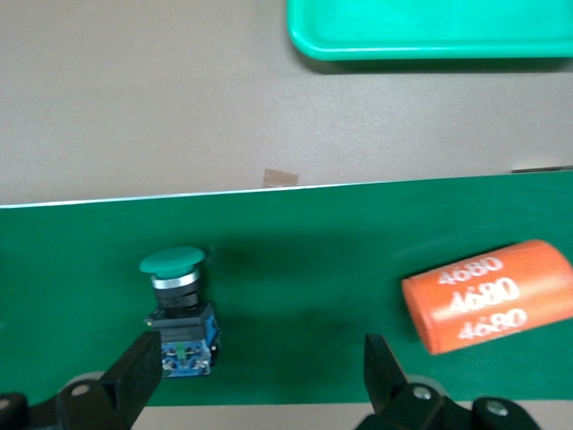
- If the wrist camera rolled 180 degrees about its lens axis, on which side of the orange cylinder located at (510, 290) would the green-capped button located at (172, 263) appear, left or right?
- right
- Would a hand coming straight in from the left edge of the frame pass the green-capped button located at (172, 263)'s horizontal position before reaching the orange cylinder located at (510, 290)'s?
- yes
